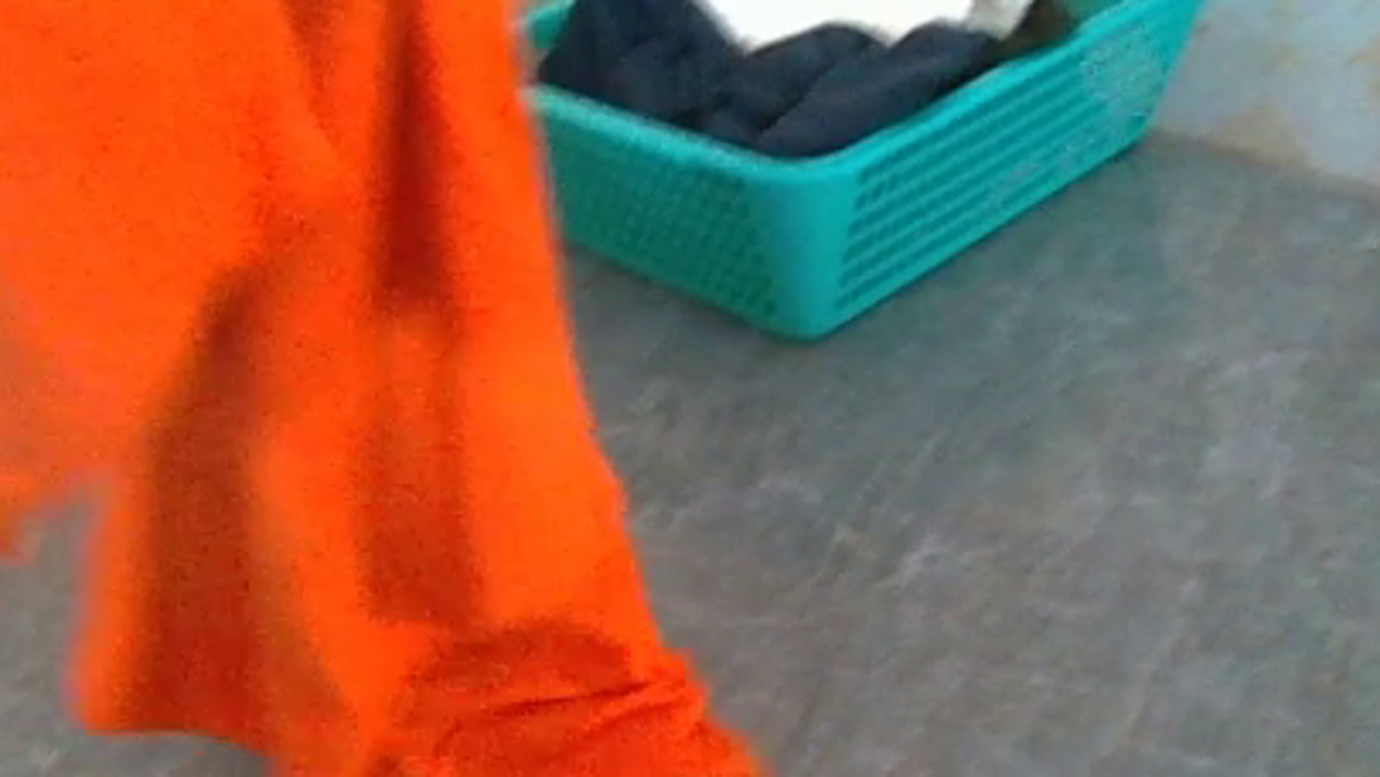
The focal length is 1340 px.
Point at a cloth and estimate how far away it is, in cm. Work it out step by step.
Pixel: (638, 49)
Endpoints: (547, 57), (972, 81)
Apparent size = √((972 − 547)² + (81 − 57)²) = 426 px
Physical size ≈ 20.9 cm
Distance from the camera = focal length × physical size / apparent size = 1340 × 20.9 / 426 = 65.7 cm
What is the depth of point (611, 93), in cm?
64.3
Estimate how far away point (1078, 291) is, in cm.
62.1
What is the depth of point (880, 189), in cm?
55.3
